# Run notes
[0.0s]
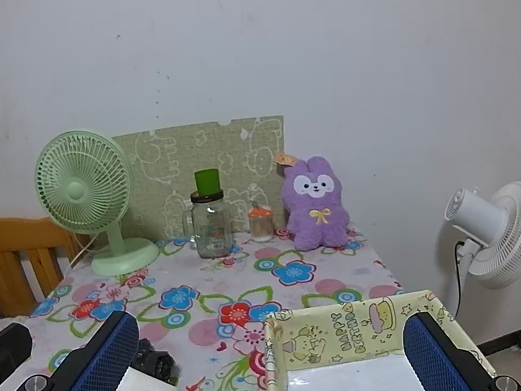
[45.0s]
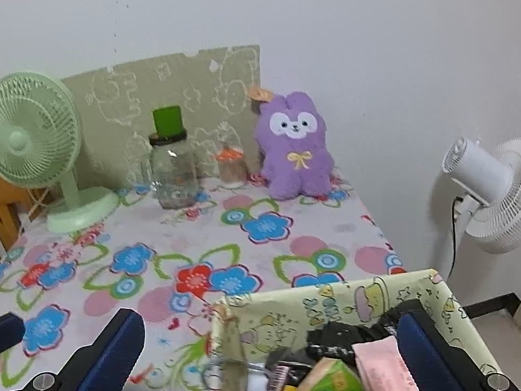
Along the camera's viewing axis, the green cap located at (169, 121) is 53.0 cm out.
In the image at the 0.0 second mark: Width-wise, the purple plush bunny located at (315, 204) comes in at 12.4 cm.
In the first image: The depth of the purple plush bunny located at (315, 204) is 69.6 cm.
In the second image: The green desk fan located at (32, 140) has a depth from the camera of 41.7 cm.
